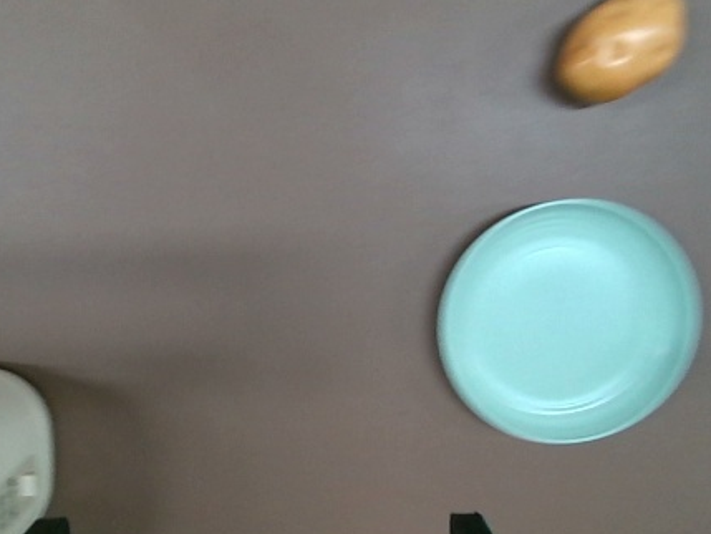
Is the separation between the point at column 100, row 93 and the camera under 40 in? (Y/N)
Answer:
Y
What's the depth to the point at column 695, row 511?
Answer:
22.3 in
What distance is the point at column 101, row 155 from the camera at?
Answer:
20.4 in
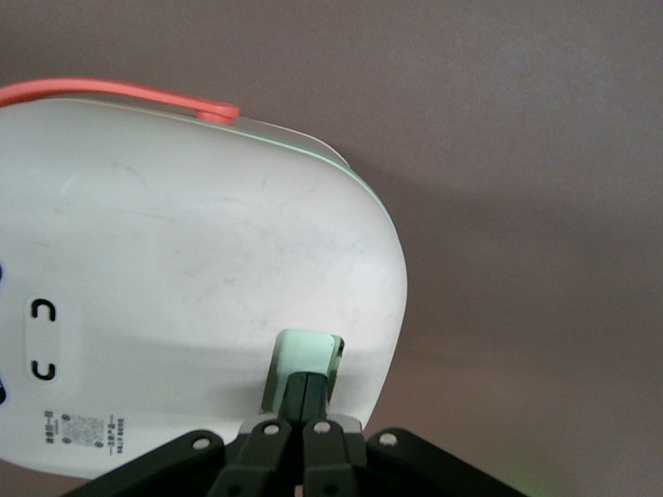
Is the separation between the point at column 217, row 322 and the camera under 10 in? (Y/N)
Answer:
Y
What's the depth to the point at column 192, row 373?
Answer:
5.9 in
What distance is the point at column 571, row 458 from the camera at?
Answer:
16.6 in
